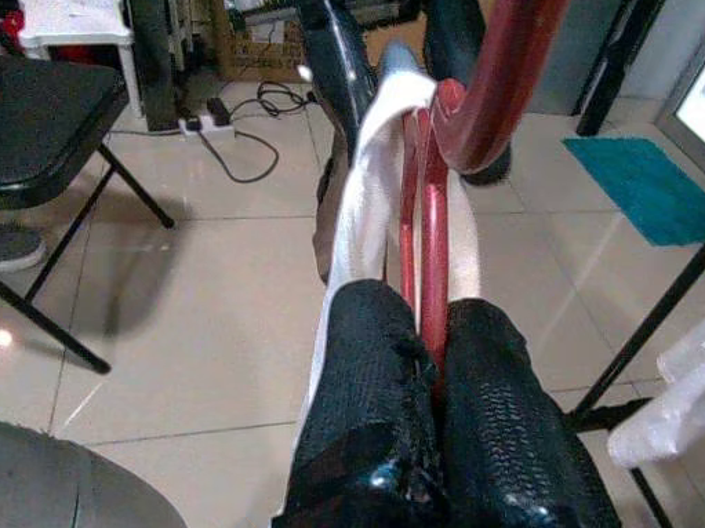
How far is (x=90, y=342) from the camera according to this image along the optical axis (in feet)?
3.402

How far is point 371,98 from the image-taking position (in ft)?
0.506

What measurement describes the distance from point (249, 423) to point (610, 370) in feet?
1.912

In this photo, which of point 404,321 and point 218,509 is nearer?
point 404,321

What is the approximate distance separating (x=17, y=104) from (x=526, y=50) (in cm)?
106.1

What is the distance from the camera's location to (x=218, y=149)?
1507mm

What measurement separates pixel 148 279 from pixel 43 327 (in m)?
0.241

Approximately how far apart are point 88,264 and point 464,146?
1228mm

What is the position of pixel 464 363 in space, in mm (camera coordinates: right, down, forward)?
(15, 13, 73)

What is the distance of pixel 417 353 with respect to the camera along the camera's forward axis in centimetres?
7.3

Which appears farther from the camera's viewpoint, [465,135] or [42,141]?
[42,141]

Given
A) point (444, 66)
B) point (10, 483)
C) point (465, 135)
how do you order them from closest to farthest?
point (465, 135) < point (444, 66) < point (10, 483)

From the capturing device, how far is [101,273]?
1152 millimetres

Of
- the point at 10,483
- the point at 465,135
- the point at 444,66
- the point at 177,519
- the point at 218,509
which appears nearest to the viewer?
the point at 465,135

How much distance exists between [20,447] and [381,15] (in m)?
0.298

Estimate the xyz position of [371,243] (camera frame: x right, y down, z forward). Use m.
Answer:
(0.004, -0.005, 0.128)

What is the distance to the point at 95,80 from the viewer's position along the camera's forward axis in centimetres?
99.6

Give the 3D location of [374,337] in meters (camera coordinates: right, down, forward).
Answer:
(0.003, 0.010, 0.073)

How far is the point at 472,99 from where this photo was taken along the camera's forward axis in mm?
61

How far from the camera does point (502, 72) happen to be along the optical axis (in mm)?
55

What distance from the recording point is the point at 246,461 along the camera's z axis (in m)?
0.902

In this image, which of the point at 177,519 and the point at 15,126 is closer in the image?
the point at 177,519

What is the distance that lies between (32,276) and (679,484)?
4.262 feet
